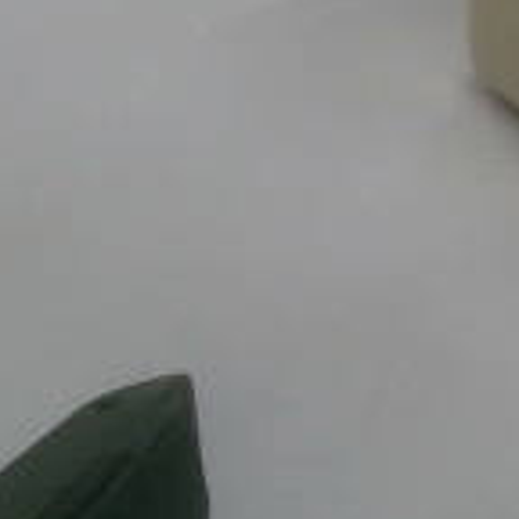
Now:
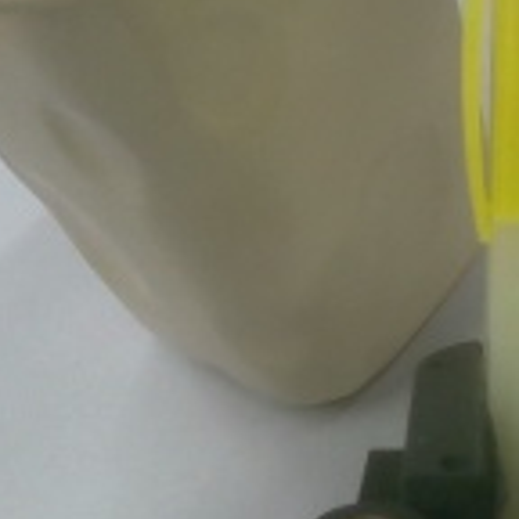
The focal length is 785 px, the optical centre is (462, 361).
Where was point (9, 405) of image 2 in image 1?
[330, 90]
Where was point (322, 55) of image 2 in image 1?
out of view
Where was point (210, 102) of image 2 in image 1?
out of view
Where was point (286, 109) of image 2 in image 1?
out of view
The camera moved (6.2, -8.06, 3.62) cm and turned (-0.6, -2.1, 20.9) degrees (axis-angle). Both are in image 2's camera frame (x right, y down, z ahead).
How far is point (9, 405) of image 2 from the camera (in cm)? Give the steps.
Same point in image 1: (330, 90)
Lens distortion: small
Without the rotation = (330, 90) rotated by (0.6, 2.1, -20.9) degrees = (270, 143)
Parallax in y = 143 - 405 = -262 px
Pixels from centre = 143 - 361 = -218 px
Depth = (focal length * move down - pixels from centre * move ahead) / parallax = (785 * (-8.06) - (-218) * 3.62) / (-262) = (-6327.1 - (-789.16)) / (-262) = -5537.94 / (-262) = 21.1 cm
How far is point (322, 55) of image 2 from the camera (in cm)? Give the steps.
Same point in image 1: out of view, so can't triangulate
Depth by eye: about 13.0 cm
